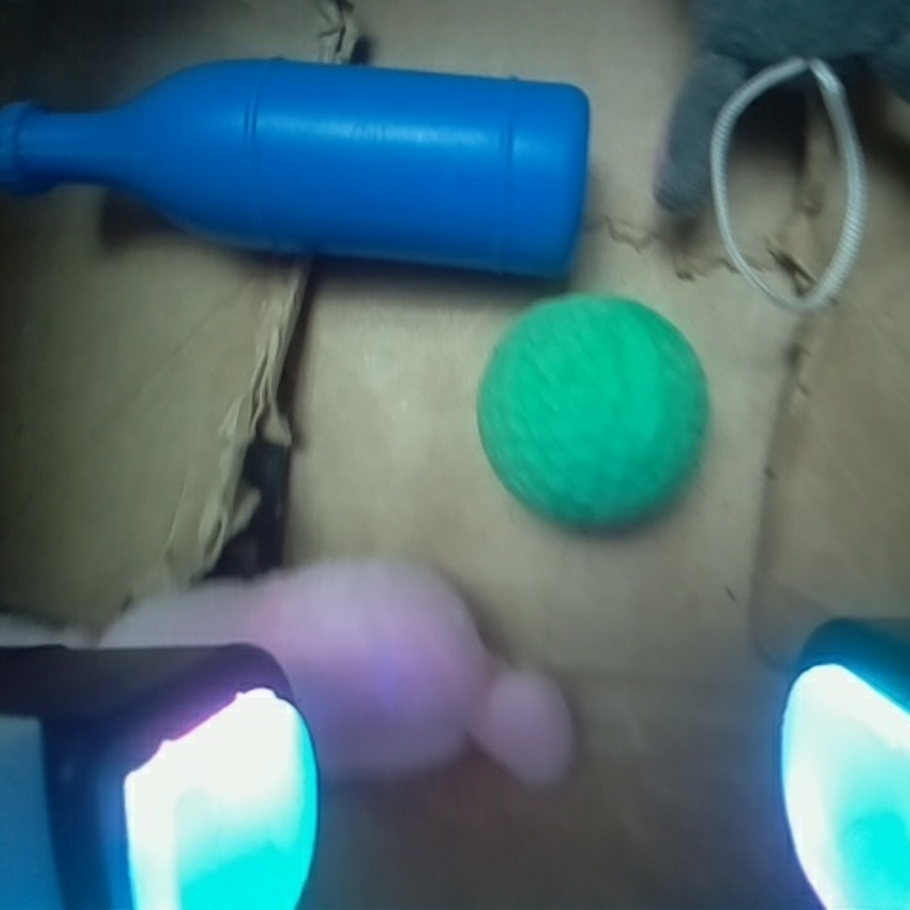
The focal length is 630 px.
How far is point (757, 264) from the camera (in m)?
0.133
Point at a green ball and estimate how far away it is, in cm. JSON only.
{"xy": [592, 408], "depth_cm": 10.3}
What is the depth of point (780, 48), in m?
0.110
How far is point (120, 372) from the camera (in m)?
0.136
